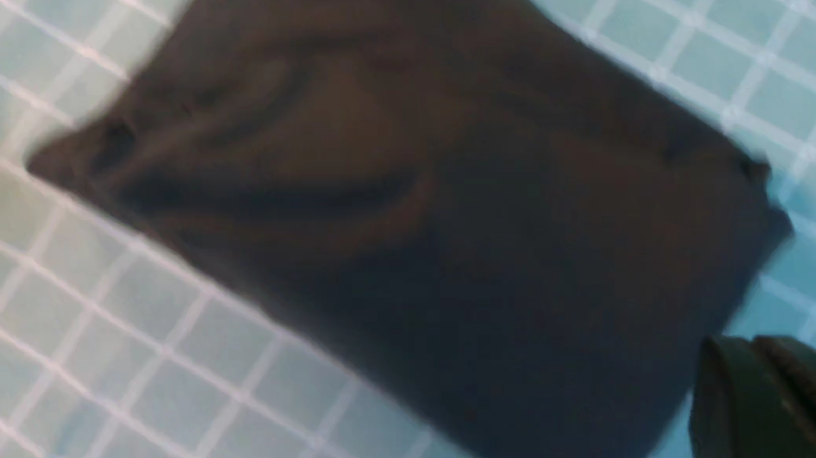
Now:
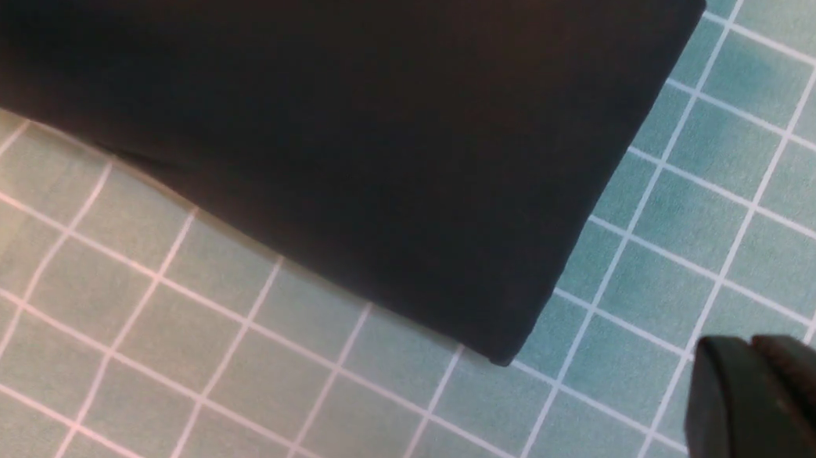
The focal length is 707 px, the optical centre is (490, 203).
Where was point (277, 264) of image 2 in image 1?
[354, 397]
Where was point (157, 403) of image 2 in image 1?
out of view
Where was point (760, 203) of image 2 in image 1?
hidden
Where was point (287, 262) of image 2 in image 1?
[364, 397]
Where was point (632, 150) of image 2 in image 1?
hidden
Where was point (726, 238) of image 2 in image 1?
hidden
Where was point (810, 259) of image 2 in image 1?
out of view
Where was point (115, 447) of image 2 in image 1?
out of view
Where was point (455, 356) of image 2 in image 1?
out of view
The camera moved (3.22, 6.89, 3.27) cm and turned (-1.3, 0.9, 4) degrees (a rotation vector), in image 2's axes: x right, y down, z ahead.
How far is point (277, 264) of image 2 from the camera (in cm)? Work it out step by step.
In image 1: (354, 397)
Lens distortion: small
With the camera's turn undone = (354, 397) rotated by (1.3, -0.9, -4) degrees = (357, 390)
Parallax in y = 390 - 264 = 126 px
Pixels from centre = 390 - 203 = 187 px
Depth = (focal length * move down - pixels from centre * move ahead) / parallax = (707 * 6.89 - 187 * 3.27) / 126 = (4871.23 - 611.49) / 126 = 4259.74 / 126 = 33.8 cm
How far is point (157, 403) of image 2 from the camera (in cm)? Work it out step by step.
In image 1: out of view, so can't triangulate
Estimated depth ~ 33.7 cm
